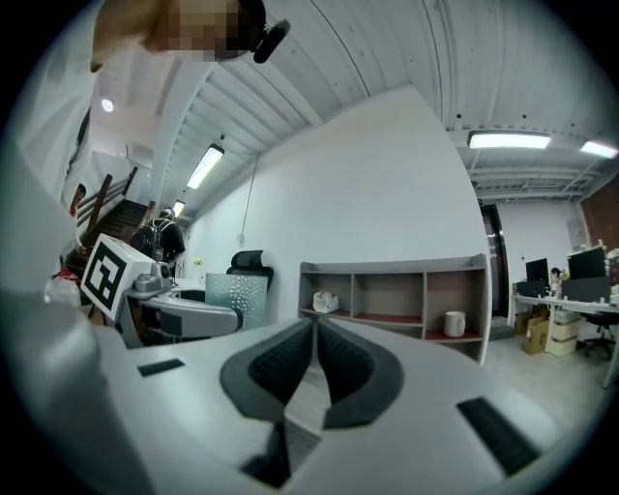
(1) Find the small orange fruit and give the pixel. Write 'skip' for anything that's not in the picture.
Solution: skip
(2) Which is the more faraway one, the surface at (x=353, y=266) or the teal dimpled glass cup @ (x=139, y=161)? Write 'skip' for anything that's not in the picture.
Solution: skip
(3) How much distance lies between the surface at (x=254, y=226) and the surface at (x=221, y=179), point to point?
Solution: About 71.8 in
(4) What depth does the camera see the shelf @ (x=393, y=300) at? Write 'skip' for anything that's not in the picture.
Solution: About 25.2 in
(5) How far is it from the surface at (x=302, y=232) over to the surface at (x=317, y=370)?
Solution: About 35.7 in
